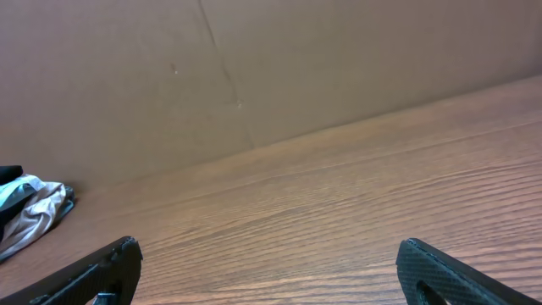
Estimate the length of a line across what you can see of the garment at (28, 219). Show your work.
True size: about 6.3 cm
Edge pixels: (20, 212), (43, 233)
Apparent size = sqrt((43 - 20)^2 + (233 - 212)^2) = 31 px
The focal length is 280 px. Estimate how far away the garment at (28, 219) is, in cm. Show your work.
Distance from the camera = focal length * true size / apparent size = 280 * 6.3 / 31 = 56.9 cm
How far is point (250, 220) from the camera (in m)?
0.42
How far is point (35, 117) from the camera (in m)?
0.64
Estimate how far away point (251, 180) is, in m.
0.52
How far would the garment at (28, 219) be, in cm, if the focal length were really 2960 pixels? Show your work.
Distance from the camera = focal length * true size / apparent size = 2960 * 6.3 / 31 = 601.5 cm
